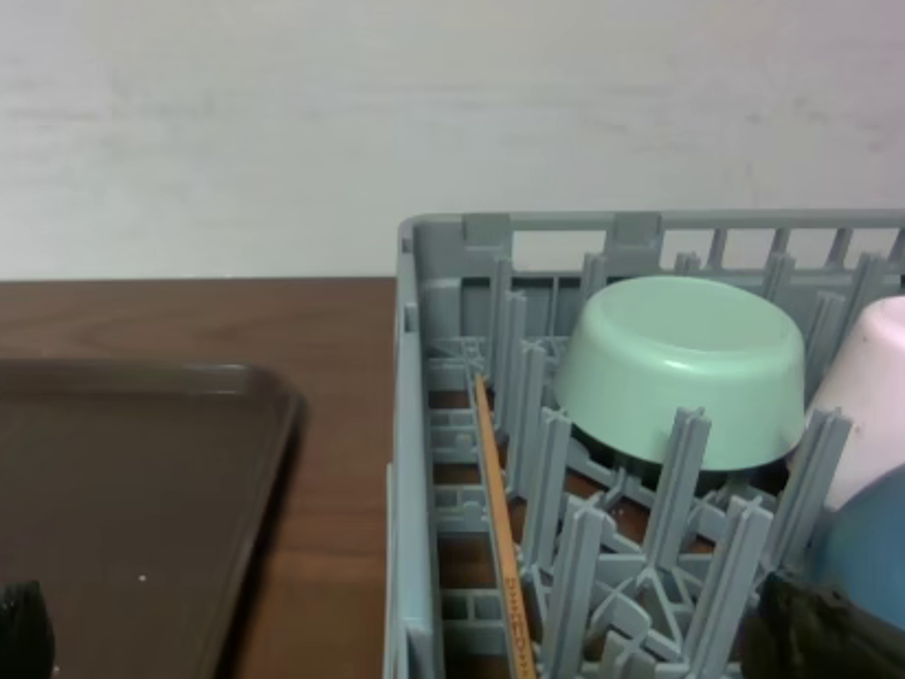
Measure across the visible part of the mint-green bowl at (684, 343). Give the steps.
Actual size: about 10.1 cm
Opposite edges: (568, 353), (802, 389)
Size in pixels = sqrt((802 - 568)^2 + (389 - 353)^2) = 237 px
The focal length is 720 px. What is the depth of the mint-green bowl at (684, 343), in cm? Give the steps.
Distance from the camera = focal length * actual size / size in pixels = 720 * 10.1 / 237 = 30.7 cm
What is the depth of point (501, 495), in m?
0.339
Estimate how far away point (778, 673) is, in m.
0.083
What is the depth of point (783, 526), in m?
0.294
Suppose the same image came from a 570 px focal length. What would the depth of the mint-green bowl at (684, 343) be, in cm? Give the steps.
Distance from the camera = focal length * actual size / size in pixels = 570 * 10.1 / 237 = 24.3 cm
